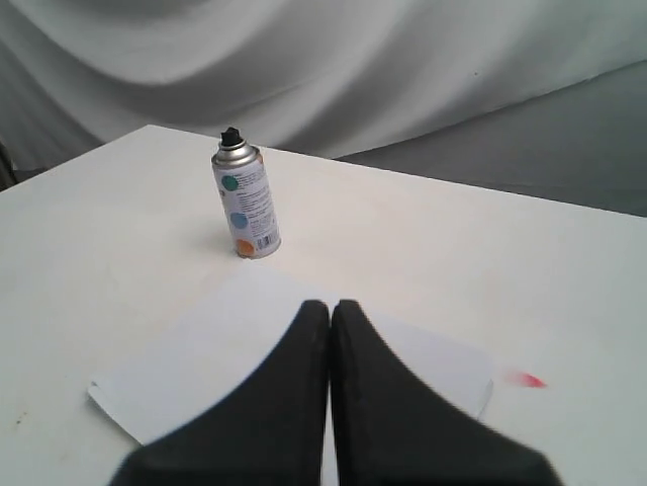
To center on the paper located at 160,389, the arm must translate left.
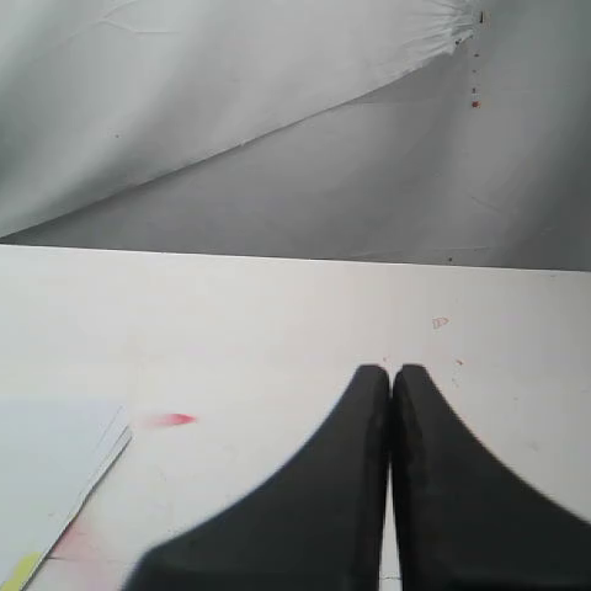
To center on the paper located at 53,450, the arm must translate left.
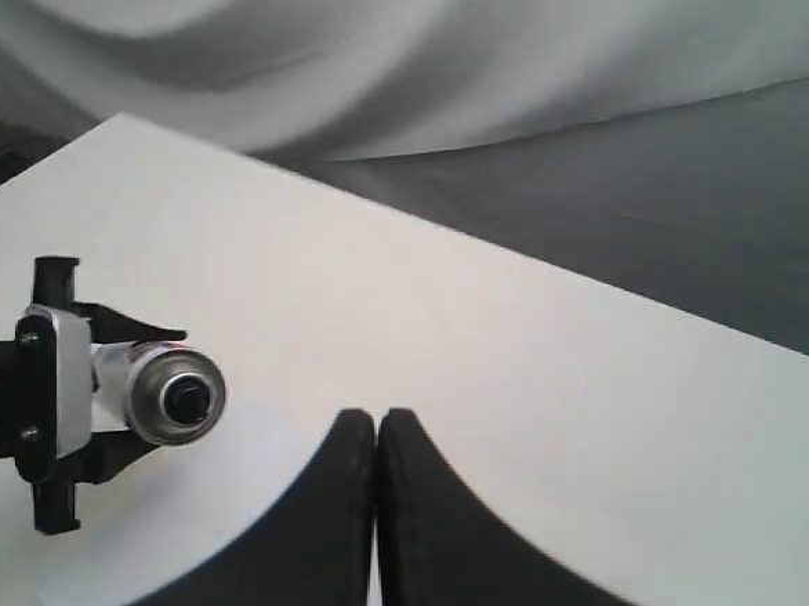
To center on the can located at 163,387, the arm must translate left.
